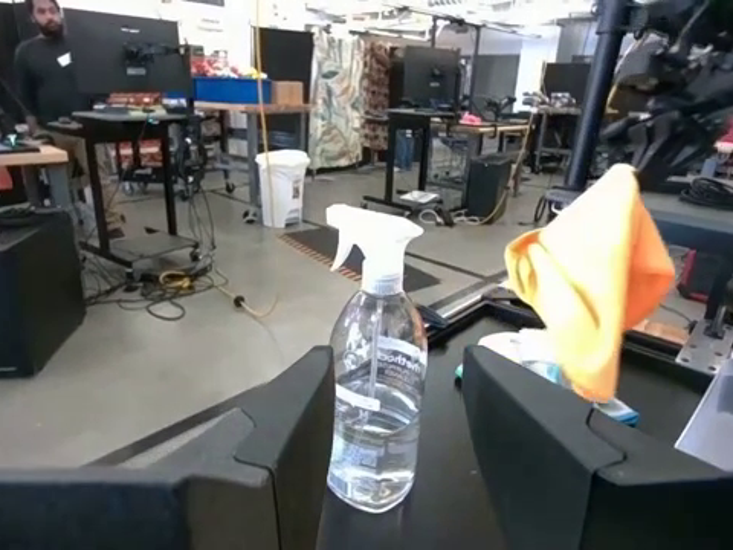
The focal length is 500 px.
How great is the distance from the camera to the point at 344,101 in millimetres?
5239

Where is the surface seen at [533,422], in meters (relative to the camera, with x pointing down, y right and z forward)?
(0.022, 0.024, 0.073)

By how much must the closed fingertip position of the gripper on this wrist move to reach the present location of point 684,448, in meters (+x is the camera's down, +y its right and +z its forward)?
(0.135, 0.277, 0.333)

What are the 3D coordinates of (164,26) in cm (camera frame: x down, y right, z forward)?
(-140.9, -115.1, 277.4)

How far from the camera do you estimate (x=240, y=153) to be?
5.018 metres

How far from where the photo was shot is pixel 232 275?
125.63 inches

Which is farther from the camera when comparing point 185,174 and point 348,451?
point 185,174

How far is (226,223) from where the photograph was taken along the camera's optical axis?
13.962 ft

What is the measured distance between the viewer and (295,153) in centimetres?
405.0

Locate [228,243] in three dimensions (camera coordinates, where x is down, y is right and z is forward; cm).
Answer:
(-24.0, -106.4, 377.5)

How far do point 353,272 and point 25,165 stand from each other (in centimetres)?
191.0

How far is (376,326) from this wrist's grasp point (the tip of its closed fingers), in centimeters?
27.4

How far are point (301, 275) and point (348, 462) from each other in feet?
9.379

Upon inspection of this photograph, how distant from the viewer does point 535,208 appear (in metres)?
5.069

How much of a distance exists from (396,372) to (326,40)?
514.6cm

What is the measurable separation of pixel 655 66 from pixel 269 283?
2.766 metres

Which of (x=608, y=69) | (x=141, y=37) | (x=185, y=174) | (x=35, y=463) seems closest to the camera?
(x=608, y=69)

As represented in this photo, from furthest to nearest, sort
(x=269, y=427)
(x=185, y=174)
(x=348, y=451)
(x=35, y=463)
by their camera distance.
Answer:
(x=185, y=174) > (x=35, y=463) > (x=348, y=451) > (x=269, y=427)

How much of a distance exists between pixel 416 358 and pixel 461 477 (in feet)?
0.478

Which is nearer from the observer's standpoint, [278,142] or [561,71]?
[278,142]

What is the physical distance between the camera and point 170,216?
340.3 centimetres

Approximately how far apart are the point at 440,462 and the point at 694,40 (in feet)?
1.501

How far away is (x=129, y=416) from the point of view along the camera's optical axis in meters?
1.829

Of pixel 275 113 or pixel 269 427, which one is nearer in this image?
pixel 269 427

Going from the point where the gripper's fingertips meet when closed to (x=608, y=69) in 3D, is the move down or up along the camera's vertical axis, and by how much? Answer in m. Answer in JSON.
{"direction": "up", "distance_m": 0.434}

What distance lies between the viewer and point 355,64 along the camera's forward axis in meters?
5.199

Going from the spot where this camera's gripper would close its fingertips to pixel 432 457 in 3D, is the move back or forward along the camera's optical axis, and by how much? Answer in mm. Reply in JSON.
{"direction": "forward", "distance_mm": 376}
